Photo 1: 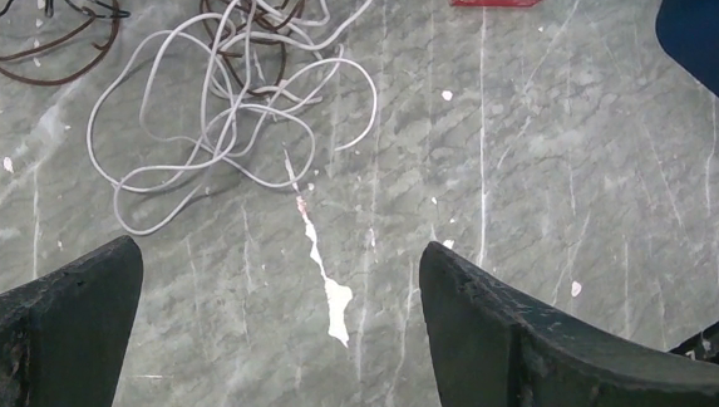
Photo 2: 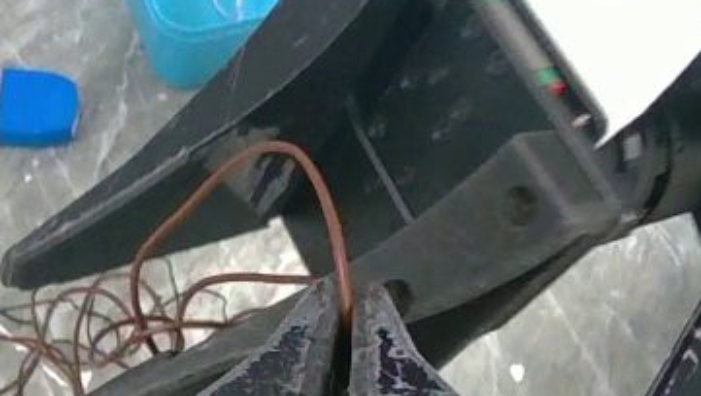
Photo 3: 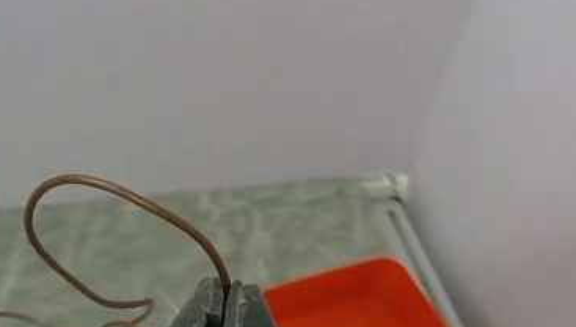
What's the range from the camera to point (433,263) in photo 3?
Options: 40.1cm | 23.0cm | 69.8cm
69.8cm

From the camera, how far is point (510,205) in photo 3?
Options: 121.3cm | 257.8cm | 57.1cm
57.1cm

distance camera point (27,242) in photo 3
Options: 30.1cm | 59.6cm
59.6cm

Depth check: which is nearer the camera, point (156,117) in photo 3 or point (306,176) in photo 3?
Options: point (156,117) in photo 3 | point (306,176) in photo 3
point (156,117) in photo 3

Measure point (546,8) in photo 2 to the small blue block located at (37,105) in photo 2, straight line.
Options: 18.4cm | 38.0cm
38.0cm

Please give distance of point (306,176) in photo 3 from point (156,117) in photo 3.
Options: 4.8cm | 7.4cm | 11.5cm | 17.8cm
17.8cm

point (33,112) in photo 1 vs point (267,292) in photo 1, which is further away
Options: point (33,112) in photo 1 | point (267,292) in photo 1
point (267,292) in photo 1

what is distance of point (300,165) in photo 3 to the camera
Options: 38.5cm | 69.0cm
69.0cm

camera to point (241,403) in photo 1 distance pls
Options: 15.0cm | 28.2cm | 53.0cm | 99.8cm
28.2cm

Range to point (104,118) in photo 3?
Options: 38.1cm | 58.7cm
58.7cm

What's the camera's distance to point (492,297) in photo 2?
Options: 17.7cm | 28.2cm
17.7cm

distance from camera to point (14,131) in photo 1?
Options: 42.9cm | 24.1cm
24.1cm

